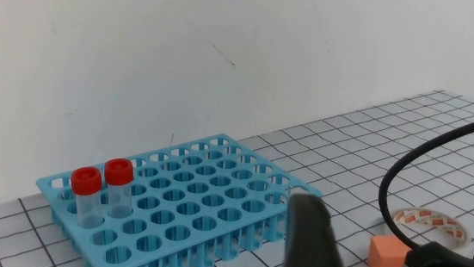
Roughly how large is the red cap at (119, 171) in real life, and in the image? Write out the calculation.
Actual span ≈ 2.9 cm
Opposite edges: (104, 171), (132, 171)
Span in pixels = 132 - 104 = 28 px
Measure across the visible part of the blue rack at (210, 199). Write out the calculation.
Actual span ≈ 28.0 cm
Opposite edges: (71, 242), (307, 184)
Span in pixels = √((307 - 71)² + (242 - 184)²) = 243 px
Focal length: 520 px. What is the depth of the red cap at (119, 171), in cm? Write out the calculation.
Depth = focal length × actual span / span in pixels = 520 × 2.9 / 28 = 53.9 cm
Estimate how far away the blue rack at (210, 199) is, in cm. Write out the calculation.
Depth = focal length × actual span / span in pixels = 520 × 28.0 / 243 = 59.9 cm
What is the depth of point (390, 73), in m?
1.051
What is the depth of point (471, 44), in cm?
116.7
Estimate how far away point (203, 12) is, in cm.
76.2
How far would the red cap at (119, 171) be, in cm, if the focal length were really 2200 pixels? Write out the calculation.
Depth = focal length × actual span / span in pixels = 2200 × 2.9 / 28 = 227.9 cm
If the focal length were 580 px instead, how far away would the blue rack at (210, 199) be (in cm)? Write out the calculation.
Depth = focal length × actual span / span in pixels = 580 × 28.0 / 243 = 66.8 cm
